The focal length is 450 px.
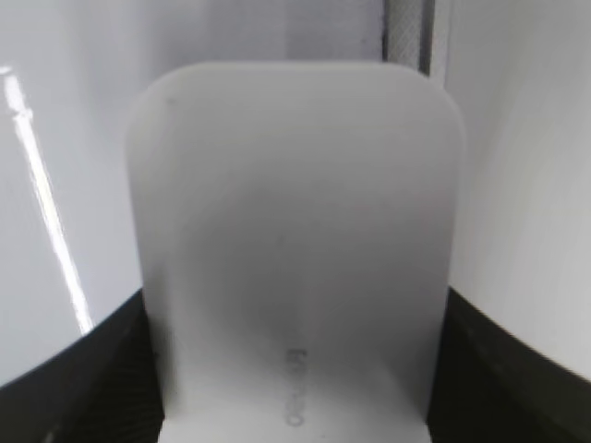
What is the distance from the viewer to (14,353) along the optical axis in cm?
19.8

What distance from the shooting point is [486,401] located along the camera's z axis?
2.85 inches

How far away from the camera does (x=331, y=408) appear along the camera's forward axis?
0.098 meters

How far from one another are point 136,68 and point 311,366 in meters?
0.105

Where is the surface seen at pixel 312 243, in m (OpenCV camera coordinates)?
(0.003, 0.007, 0.085)

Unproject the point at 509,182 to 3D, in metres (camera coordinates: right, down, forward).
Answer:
(0.073, -0.008, 0.157)

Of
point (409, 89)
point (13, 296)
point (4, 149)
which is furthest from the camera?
point (13, 296)

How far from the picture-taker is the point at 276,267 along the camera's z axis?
0.087m

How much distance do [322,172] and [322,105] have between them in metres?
0.012

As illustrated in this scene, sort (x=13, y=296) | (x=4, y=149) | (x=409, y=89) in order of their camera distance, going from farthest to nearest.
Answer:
(x=13, y=296), (x=4, y=149), (x=409, y=89)

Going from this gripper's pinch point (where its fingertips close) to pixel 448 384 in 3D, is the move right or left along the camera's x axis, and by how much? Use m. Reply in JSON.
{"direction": "right", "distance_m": 0.031}

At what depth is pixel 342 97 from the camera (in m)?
0.078

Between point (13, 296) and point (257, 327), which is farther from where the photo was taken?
point (13, 296)

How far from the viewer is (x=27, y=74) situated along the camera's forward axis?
14.6 cm

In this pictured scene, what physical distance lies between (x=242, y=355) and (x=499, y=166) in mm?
110

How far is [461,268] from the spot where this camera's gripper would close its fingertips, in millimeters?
81

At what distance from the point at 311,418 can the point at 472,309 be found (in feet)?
0.136

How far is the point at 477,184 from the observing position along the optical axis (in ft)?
0.517

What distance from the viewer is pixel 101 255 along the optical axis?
174 mm

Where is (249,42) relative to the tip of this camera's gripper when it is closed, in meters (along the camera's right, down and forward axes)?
(-0.013, -0.075, 0.017)

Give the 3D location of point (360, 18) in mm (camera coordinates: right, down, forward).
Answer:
(18, -55, 134)

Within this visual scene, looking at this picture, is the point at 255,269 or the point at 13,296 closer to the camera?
the point at 255,269

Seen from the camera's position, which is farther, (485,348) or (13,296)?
(13,296)

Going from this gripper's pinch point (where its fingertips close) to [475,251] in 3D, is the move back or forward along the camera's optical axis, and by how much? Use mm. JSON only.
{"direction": "forward", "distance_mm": 48}

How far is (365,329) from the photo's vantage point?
0.299ft

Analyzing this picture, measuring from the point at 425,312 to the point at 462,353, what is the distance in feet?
0.036

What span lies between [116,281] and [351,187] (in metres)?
0.130
